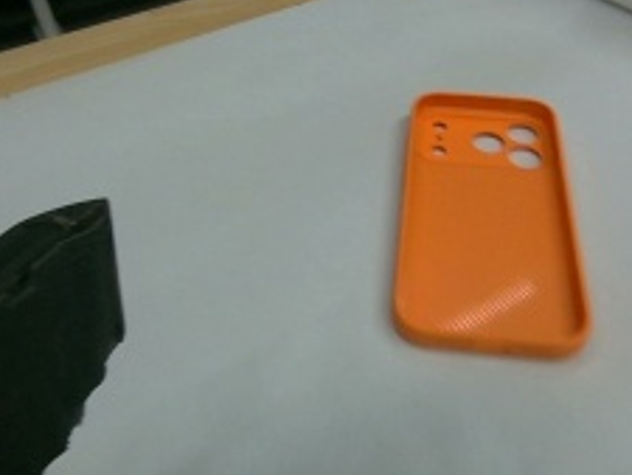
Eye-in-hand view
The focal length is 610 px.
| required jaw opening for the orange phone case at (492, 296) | 76mm |
